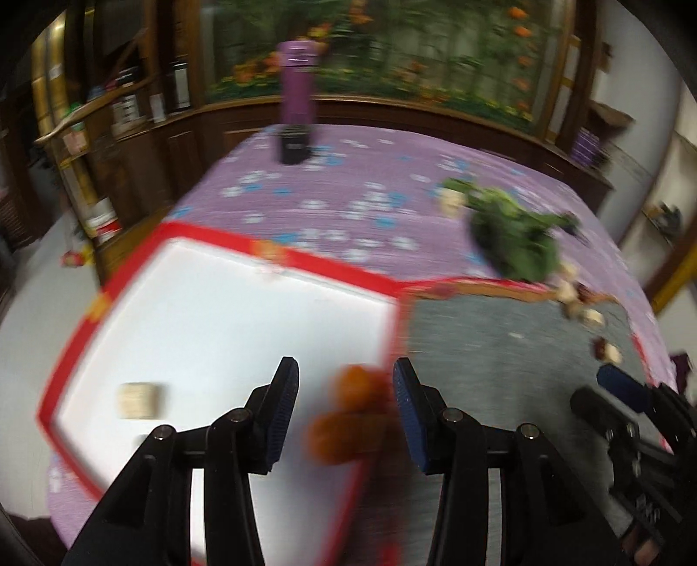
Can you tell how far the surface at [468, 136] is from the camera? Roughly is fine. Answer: 1.05 m
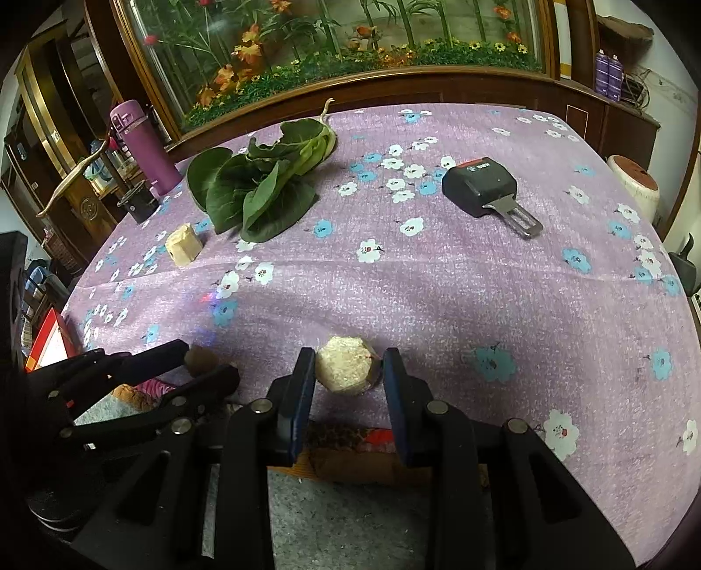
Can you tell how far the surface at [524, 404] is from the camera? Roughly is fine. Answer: 0.10 m
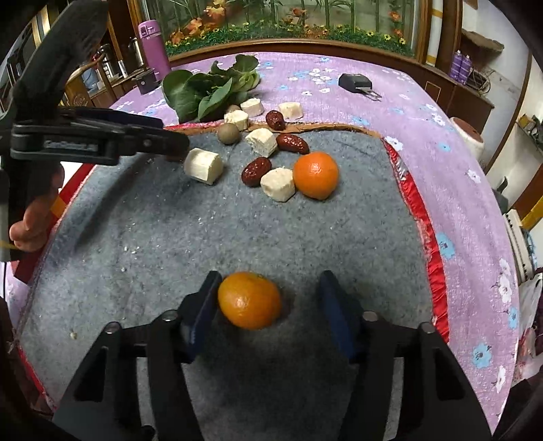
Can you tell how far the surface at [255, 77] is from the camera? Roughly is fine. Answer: 0.31 m
